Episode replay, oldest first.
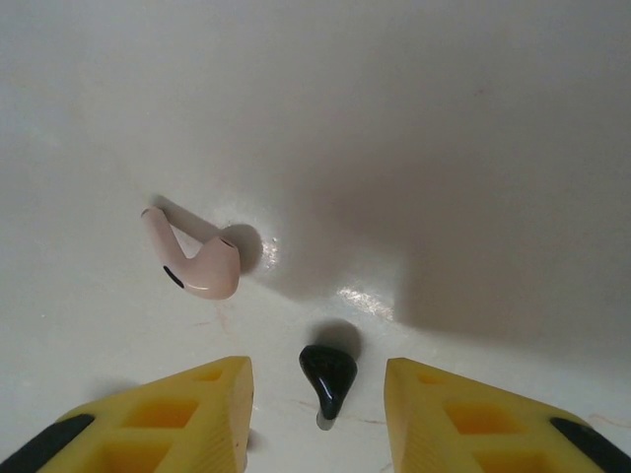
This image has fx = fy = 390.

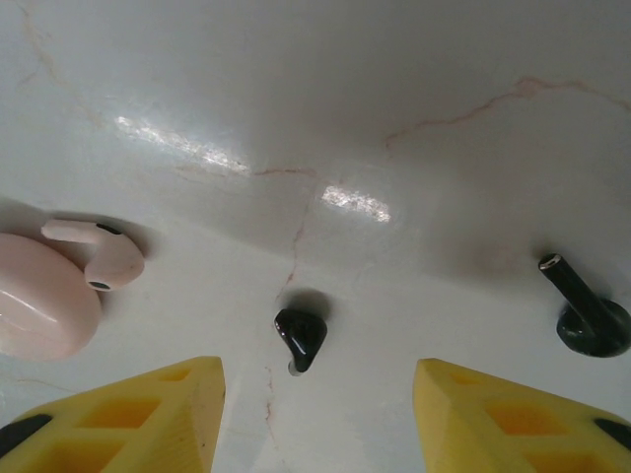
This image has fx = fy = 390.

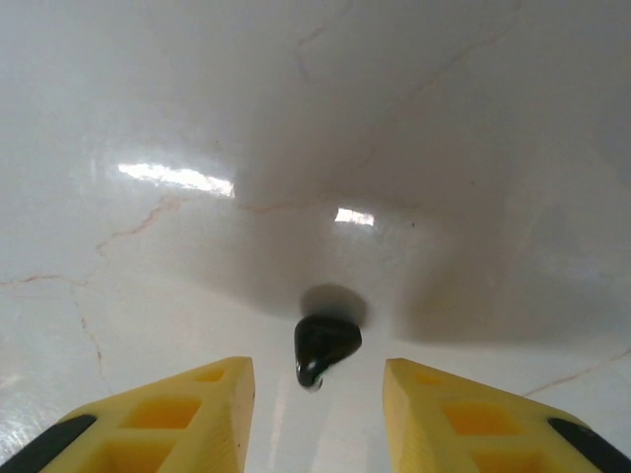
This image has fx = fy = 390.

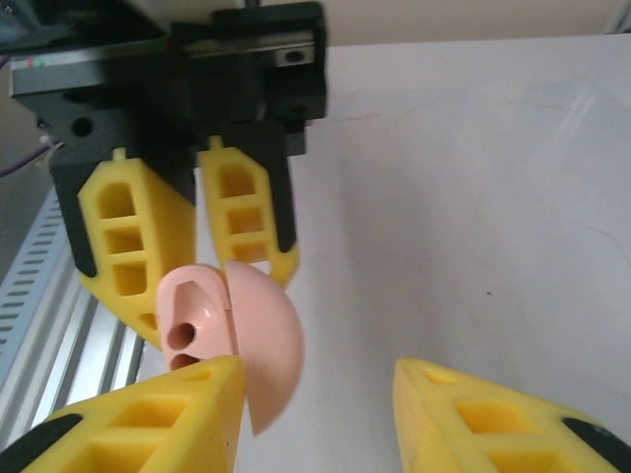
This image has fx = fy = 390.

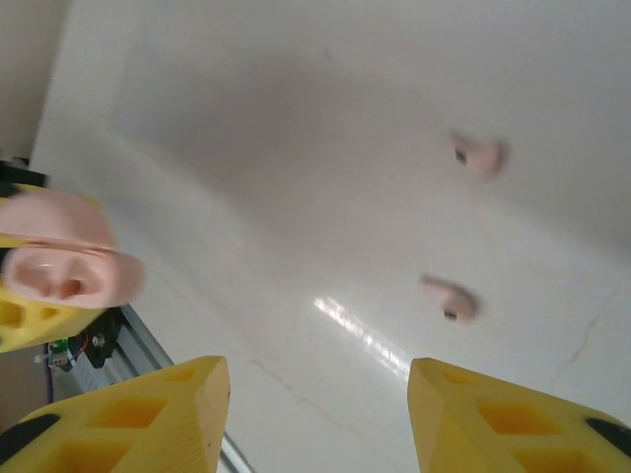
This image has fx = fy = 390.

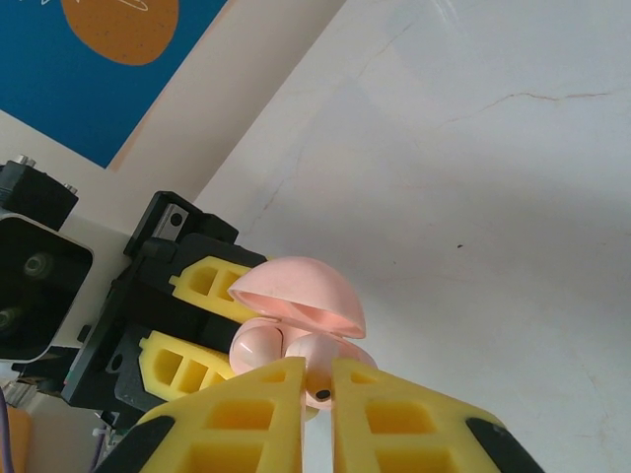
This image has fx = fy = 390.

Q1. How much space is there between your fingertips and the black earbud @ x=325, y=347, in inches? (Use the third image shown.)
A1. Around 0.3 inches, I'd say.

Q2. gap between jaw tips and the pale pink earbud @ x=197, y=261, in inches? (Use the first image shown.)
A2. Roughly 1.7 inches.

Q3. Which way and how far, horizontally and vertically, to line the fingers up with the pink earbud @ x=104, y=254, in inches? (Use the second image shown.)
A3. Shift 2.4 inches left and 0.7 inches up.

